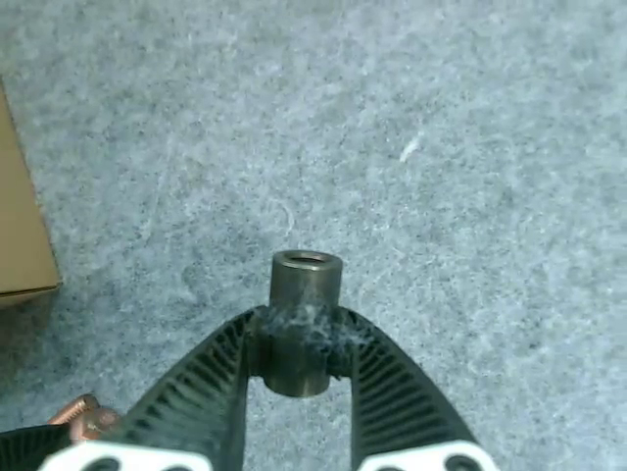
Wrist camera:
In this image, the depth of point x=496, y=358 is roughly 16.4 centimeters.
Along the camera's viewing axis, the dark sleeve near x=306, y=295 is 10.8 centimeters out.
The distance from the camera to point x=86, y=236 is 19.2 centimeters.
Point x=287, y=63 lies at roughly 17.8 centimeters from the camera.
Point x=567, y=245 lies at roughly 16.0 centimeters from the camera.
